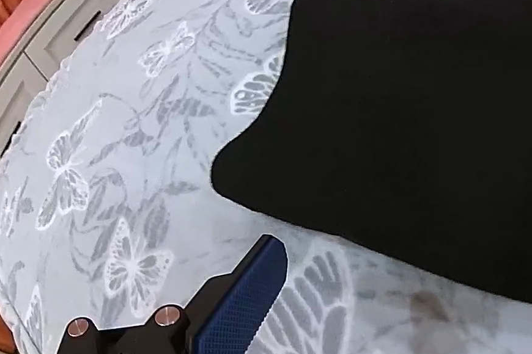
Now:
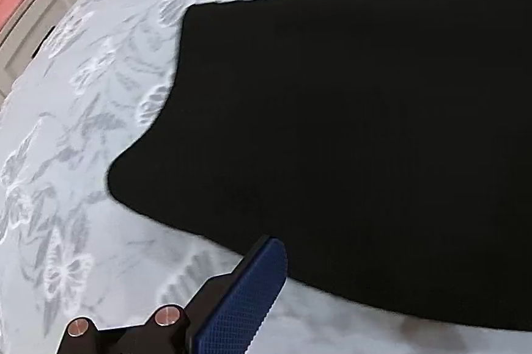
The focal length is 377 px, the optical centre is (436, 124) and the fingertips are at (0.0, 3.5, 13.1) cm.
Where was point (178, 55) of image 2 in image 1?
[286, 42]
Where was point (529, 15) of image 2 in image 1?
out of view
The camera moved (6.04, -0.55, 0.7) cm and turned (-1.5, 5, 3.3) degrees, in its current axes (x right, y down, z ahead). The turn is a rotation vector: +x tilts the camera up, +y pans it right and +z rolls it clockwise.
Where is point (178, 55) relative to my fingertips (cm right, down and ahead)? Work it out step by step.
In image 1: (286, 42)
Lens distortion: too large to triangulate
Depth by eye ≈ 22.0 cm
Right of the camera ≈ -18.4 cm
Down from the camera ≈ -5.0 cm
Offset = (right, down, depth) - fingertips = (-18.4, -5.0, 22.0) - (0.0, 3.5, 13.1) = (-18.4, -8.5, 8.9) cm
Would the fingertips close on that exact spot? no
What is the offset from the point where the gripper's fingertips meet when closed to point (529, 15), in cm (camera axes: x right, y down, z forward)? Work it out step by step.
In image 1: out of view, so can't triangulate
Depth by eye ≈ 20.6 cm
Right of the camera ≈ 5.4 cm
Down from the camera ≈ -6.3 cm
Offset = (right, down, depth) - fingertips = (5.4, -6.3, 20.6) - (0.0, 3.5, 13.1) = (5.4, -9.8, 7.5) cm
Would the fingertips close on that exact spot? no
